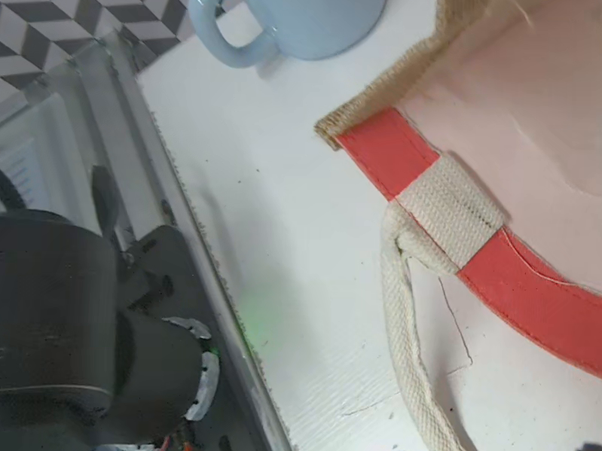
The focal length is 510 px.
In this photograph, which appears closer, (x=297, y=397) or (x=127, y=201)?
(x=297, y=397)

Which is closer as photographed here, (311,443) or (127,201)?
(311,443)

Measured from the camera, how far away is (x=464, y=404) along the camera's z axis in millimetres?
261

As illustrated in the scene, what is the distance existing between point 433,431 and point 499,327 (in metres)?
0.06

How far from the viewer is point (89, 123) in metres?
0.48

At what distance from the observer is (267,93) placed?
1.345 ft

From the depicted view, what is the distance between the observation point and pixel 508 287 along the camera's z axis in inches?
10.26

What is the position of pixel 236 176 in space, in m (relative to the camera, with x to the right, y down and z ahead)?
(-0.041, -0.034, 0.392)

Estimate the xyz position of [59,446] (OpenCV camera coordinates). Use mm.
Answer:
(-89, 80, 241)

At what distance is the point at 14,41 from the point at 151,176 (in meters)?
0.18

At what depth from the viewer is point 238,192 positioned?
38.4 centimetres

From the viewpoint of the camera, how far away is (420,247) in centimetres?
28.6

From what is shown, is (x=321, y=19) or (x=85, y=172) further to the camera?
(x=85, y=172)

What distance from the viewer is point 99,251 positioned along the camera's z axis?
0.25 meters

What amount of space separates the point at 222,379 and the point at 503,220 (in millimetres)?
184

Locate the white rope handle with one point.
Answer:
(433, 424)

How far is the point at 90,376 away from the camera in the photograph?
0.733 feet

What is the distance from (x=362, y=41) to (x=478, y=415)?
26.3 cm
